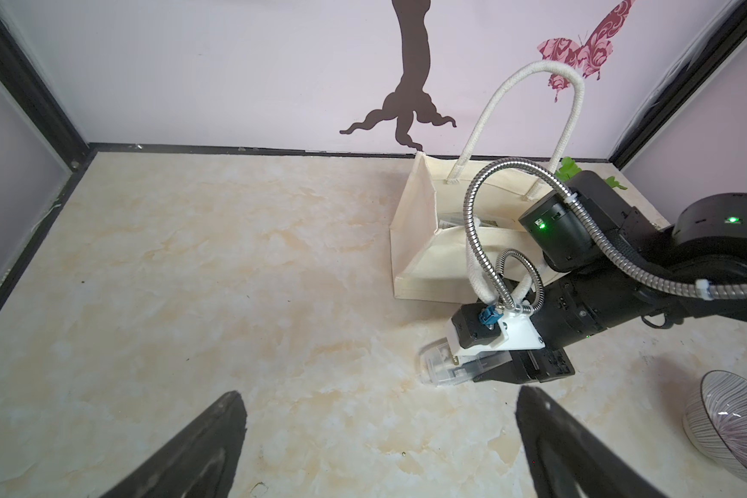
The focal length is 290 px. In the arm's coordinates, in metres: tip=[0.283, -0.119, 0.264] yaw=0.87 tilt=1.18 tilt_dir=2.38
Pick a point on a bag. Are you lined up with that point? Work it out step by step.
Bag: pixel (430, 275)
Spot straight below the gripper: (340, 475)
Gap right in the picture: about 0.099 m
Gap up in the picture: about 0.192 m
Picture right, in the arm's axes = (cos(yaw), sin(yaw)) = (cos(0.87), sin(0.87)) = (0.645, 0.764)
Picture up, in the arm's axes = (-sin(yaw), cos(yaw)) = (-0.764, 0.645)
Move = gap right * picture right + gap up * picture up = 0.099 * (0.645, 0.764) + 0.192 * (-0.764, 0.645) = (-0.083, 0.199) m
New position = tip + move = (0.283, -0.119) + (-0.083, 0.199) = (0.200, 0.080) m
Distance to move = sqrt((-0.083)^2 + 0.199^2) = 0.216 m
Lined up (within 0.02 m)? 0.216 >= 0.02, so no
